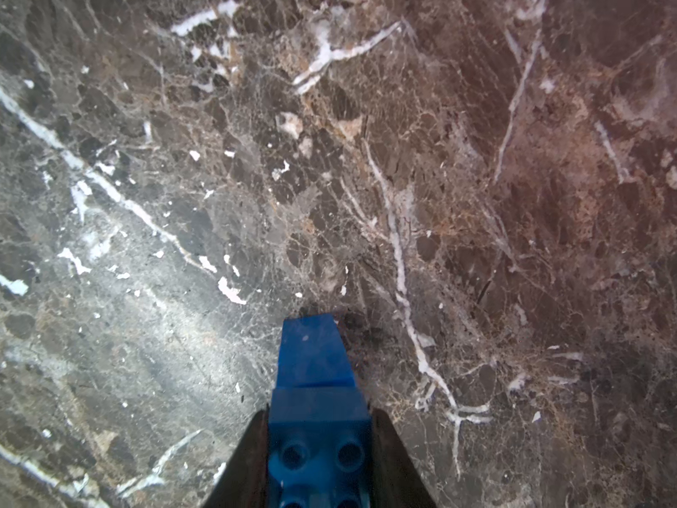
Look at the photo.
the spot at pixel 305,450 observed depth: 3.2 inches
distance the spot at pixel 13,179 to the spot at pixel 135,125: 3.0 inches
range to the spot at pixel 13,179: 5.9 inches
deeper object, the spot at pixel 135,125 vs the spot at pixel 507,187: the spot at pixel 507,187
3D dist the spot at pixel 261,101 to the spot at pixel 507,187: 6.4 inches
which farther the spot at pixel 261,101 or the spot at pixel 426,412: the spot at pixel 426,412
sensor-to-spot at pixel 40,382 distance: 6.4 inches
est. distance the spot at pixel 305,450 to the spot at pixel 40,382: 7.8 inches
